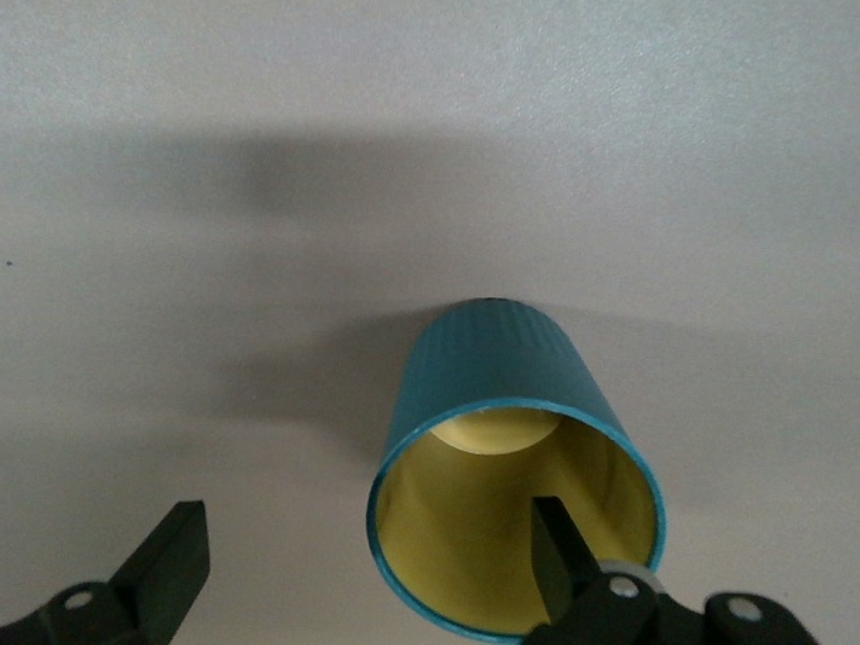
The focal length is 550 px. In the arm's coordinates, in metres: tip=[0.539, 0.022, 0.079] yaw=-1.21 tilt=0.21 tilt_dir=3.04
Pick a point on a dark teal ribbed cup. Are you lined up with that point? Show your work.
Dark teal ribbed cup: at (494, 366)
Spot straight below the gripper: (371, 506)
Offset right in the picture ≈ 0.036 m
Offset up in the picture ≈ 0.039 m
Picture right, in the arm's axes = (cos(yaw), sin(yaw)) = (cos(-1.21), sin(-1.21)) = (0.353, -0.936)
Picture up, in the arm's axes = (-sin(yaw), cos(yaw)) = (0.936, 0.353)
Move = offset right · picture right + offset up · picture up = 0.036 · (0.353, -0.936) + 0.039 · (0.936, 0.353) = (0.049, -0.020) m
Target = tip + move = (0.539, 0.022) + (0.049, -0.020) = (0.588, 0.002) m
Distance to move = √(0.049² + (-0.020)²) = 0.053 m
Lined up (within 0.02 m)? 0.053 ≥ 0.02, so no
